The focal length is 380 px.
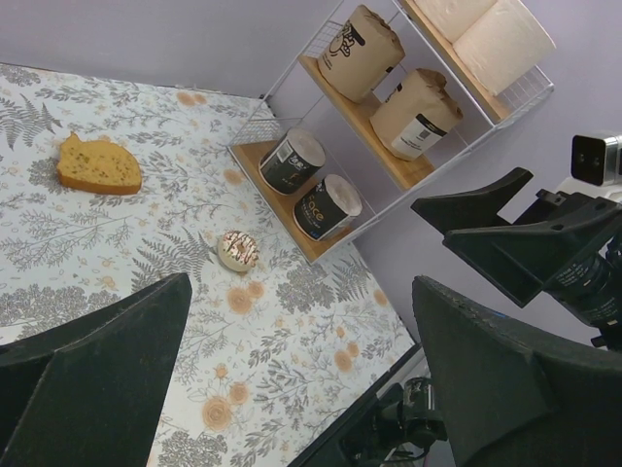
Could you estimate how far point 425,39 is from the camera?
0.532m

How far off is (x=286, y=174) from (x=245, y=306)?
282 mm

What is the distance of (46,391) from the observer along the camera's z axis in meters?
0.067

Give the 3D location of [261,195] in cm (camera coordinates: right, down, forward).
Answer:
(-8.4, -8.5, 77.6)

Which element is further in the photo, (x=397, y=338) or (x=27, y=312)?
(x=397, y=338)

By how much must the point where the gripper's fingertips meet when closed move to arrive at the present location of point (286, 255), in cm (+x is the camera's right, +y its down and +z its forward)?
(-3.1, 1.7, 57.9)

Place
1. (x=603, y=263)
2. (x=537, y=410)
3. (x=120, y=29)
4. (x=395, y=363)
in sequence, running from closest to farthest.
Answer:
(x=537, y=410) < (x=603, y=263) < (x=120, y=29) < (x=395, y=363)

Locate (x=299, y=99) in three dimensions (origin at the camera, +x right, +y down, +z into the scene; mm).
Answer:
(-9, -342, 948)

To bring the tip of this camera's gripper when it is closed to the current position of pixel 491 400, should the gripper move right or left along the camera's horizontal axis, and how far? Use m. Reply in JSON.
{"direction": "right", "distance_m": 0.045}

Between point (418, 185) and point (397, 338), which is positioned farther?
point (397, 338)

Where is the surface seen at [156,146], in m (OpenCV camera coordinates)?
(-0.258, -0.159, 0.668)

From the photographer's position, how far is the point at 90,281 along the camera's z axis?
1.559 ft

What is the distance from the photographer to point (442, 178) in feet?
2.566

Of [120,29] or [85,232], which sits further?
[120,29]

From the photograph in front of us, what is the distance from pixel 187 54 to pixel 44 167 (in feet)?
1.249

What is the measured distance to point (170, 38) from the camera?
70.2cm

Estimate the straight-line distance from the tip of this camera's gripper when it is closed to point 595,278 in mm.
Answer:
316

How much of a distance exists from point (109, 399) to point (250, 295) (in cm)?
53.8

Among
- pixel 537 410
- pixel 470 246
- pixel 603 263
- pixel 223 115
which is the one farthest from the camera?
pixel 223 115

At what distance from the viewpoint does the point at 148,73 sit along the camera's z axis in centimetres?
74.0

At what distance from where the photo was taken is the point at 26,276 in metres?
0.433

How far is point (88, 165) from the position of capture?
53.3 centimetres

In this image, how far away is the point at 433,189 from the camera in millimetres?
795

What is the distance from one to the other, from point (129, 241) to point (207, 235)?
0.423ft

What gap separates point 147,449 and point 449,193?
2.512ft

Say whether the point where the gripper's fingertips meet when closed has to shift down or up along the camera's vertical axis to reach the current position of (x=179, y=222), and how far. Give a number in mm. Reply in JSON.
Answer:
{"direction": "up", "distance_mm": 42}
